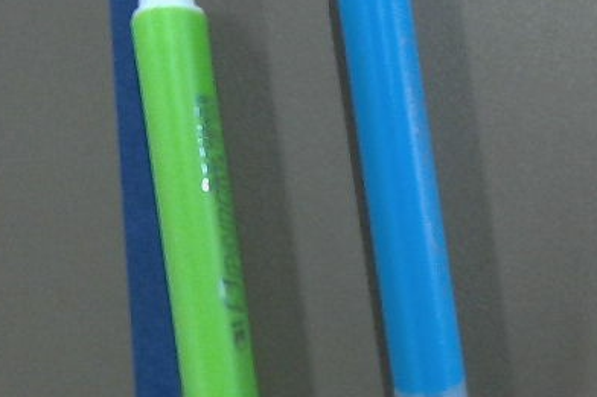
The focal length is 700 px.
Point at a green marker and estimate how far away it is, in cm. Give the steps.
Position in the image: (169, 26)
Opposite edges: (167, 272), (239, 262)
Span in the image = √((239 − 167)² + (272 − 262)²) = 73 px
Actual span ≈ 1.5 cm
Distance = focal length × actual span ÷ span in the image = 700 × 1.5 ÷ 73 = 14.4 cm
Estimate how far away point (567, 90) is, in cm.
16.2
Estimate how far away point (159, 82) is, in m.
0.15
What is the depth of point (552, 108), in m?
0.16
